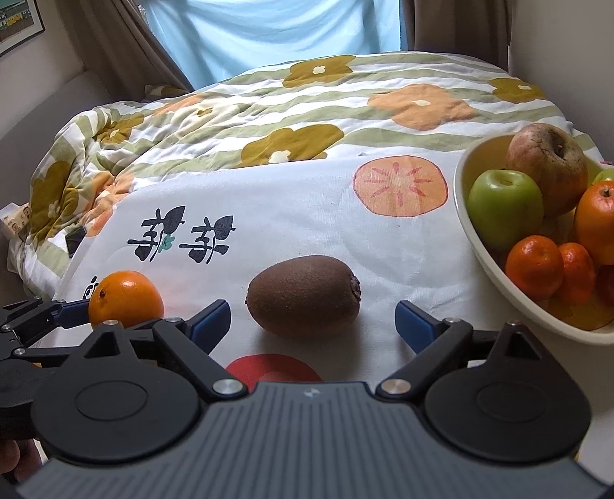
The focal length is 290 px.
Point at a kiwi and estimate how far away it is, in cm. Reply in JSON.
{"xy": [303, 296], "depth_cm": 15.0}
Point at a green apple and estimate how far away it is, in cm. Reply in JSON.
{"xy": [505, 207], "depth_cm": 13.8}
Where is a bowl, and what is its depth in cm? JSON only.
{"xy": [480, 249], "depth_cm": 13.9}
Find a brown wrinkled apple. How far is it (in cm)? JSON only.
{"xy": [547, 167], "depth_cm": 13.7}
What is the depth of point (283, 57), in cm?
128.9
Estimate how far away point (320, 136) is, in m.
0.644
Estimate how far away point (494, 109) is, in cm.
61.9
